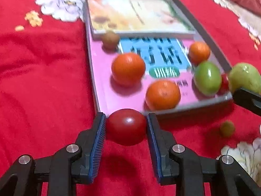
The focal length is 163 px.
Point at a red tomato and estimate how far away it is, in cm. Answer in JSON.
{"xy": [126, 126], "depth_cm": 10.6}
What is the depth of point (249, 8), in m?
0.594
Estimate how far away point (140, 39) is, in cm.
26.9
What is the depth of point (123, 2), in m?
0.325
